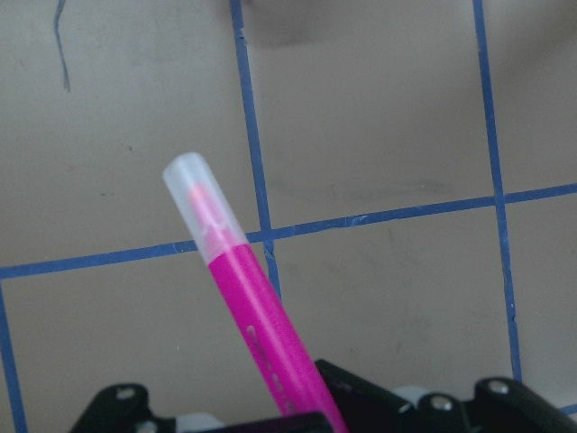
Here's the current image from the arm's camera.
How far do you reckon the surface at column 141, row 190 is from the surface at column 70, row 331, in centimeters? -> 14.0cm
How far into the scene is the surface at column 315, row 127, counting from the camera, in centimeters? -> 39.6cm
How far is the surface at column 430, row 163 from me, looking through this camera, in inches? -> 16.3in
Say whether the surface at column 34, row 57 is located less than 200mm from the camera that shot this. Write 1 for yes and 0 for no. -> 0
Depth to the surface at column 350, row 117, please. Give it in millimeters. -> 400mm
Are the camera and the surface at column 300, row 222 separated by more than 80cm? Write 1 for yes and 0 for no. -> 0
